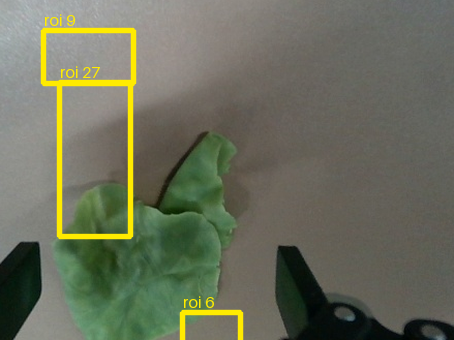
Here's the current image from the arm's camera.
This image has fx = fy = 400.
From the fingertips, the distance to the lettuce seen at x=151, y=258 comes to 3.0cm.
